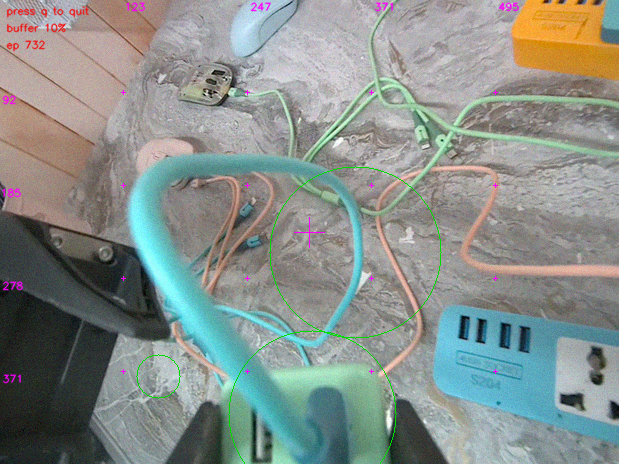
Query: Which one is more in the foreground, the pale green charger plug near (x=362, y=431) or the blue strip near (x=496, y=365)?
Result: The pale green charger plug is in front.
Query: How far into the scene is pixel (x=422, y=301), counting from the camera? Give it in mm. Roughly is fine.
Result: The depth is 289 mm.
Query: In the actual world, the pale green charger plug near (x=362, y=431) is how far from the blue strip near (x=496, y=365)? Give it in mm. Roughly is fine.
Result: Just about 168 mm.
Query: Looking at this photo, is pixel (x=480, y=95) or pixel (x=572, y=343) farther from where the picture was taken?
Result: That's pixel (x=480, y=95).
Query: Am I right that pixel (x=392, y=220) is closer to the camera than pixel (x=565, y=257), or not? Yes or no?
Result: No
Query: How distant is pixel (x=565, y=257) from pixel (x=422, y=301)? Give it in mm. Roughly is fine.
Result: Somewhere around 95 mm.
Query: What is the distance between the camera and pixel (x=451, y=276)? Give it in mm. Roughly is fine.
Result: 284 mm or so.
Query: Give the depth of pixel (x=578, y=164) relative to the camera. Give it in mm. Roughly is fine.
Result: I'd estimate 262 mm.
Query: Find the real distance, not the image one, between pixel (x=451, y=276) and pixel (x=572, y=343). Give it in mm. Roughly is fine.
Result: About 86 mm.
